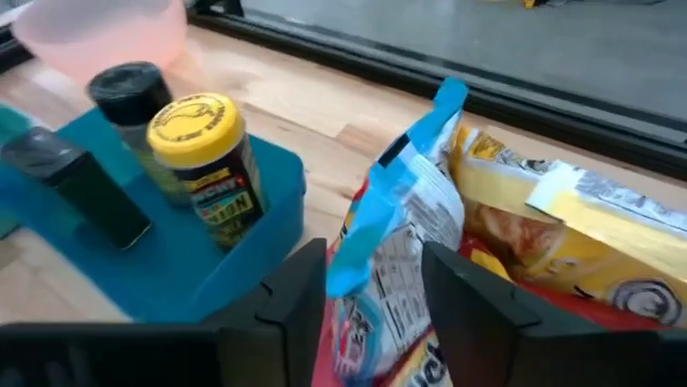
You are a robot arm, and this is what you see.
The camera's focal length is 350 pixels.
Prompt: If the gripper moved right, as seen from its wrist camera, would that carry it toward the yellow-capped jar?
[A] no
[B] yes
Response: A

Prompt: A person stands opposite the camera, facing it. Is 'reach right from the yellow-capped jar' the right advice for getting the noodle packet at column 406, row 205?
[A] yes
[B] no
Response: B

